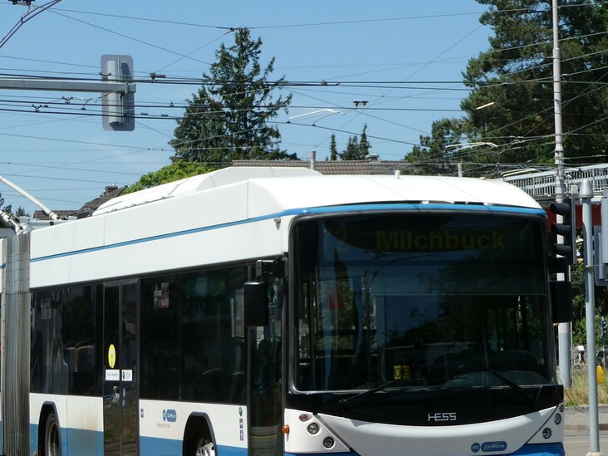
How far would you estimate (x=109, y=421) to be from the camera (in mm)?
15803

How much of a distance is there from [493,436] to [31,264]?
8494 millimetres

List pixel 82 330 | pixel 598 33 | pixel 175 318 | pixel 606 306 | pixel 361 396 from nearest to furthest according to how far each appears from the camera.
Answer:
pixel 361 396 → pixel 175 318 → pixel 82 330 → pixel 606 306 → pixel 598 33

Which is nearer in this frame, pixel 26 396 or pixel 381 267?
pixel 381 267

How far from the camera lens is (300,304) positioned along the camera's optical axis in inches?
460

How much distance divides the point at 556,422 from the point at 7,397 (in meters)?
9.22

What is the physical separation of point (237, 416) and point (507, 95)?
56895mm

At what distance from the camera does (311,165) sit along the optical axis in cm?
2286

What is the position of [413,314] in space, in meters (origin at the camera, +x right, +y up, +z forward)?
(0.86, -0.68, 11.90)

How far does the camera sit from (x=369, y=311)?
11.8 metres

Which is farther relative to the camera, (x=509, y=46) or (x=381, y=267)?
(x=509, y=46)

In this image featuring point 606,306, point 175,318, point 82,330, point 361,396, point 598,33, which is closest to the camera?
point 361,396

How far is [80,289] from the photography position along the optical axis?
1703 centimetres

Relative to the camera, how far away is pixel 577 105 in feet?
225

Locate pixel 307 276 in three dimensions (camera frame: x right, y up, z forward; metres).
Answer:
(0.03, -0.38, 11.77)

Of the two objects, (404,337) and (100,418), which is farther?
(100,418)

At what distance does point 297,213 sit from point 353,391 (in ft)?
4.82

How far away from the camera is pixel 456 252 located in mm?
12282

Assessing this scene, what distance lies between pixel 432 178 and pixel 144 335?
3.67m

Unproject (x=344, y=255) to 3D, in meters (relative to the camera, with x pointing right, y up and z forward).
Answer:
(0.32, -0.22, 11.88)

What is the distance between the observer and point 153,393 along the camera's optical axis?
47.9 feet

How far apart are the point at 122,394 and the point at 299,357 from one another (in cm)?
421

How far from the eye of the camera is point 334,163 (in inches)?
2663
